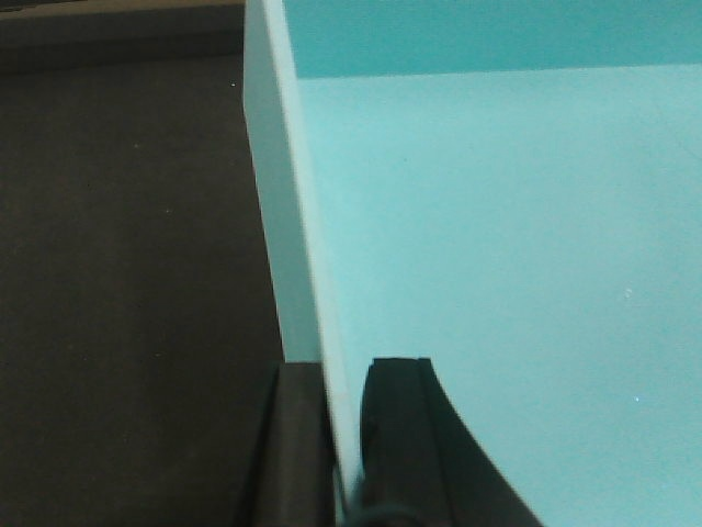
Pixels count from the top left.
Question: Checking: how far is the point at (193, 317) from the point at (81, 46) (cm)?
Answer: The point at (193, 317) and the point at (81, 46) sit about 40.3 centimetres from each other.

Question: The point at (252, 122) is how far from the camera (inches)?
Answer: The point at (252, 122) lies at roughly 7.6 inches from the camera.

